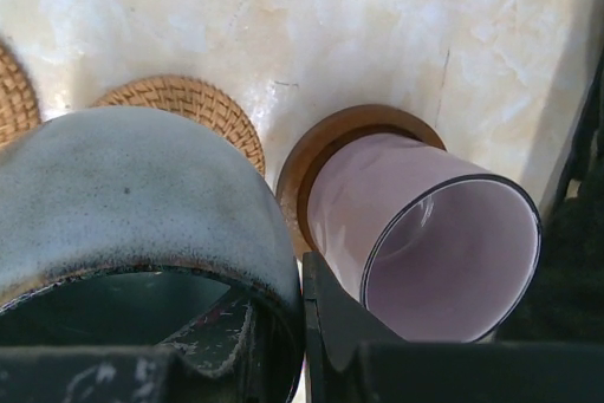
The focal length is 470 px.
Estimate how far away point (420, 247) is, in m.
0.276
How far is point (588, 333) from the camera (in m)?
0.272
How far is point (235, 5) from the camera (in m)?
0.222
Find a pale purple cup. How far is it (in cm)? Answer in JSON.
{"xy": [427, 236], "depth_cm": 27.6}
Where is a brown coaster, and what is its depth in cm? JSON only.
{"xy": [351, 124], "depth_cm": 25.2}
